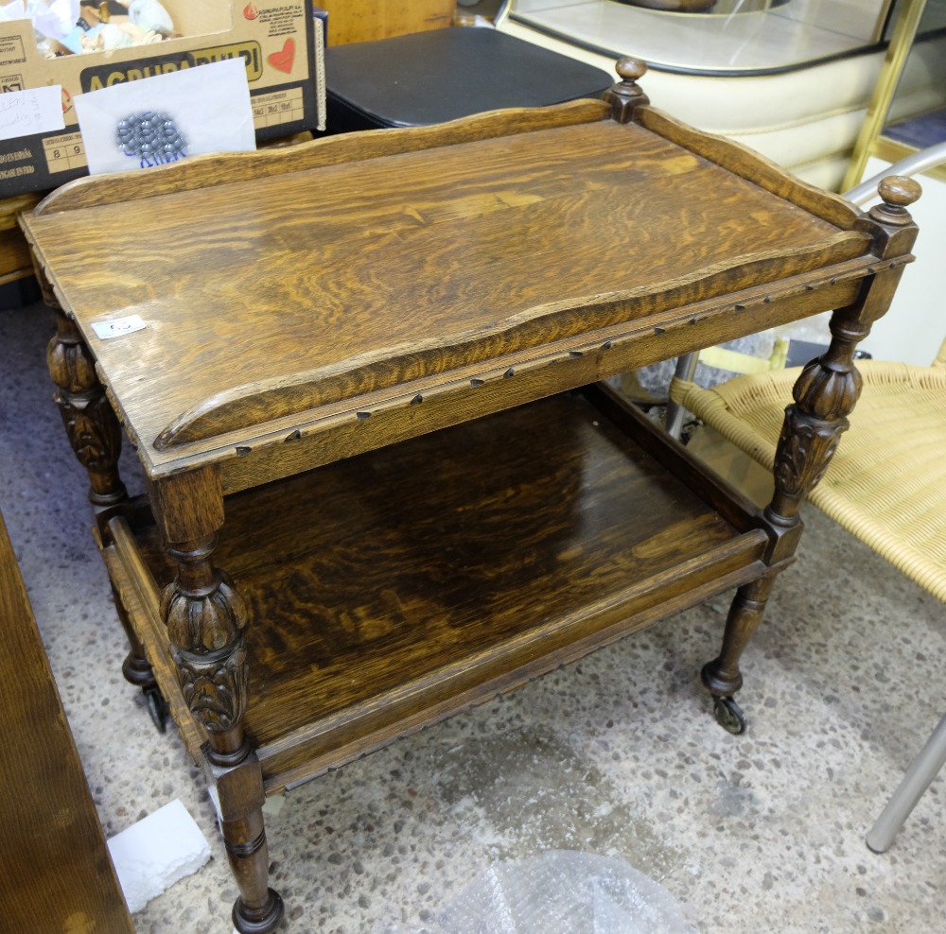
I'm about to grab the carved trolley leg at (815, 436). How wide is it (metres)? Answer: approximately 0.05 m
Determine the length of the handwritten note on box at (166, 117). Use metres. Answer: approximately 0.16 m
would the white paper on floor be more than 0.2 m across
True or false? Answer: false
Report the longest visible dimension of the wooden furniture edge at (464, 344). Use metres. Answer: approximately 0.59 m
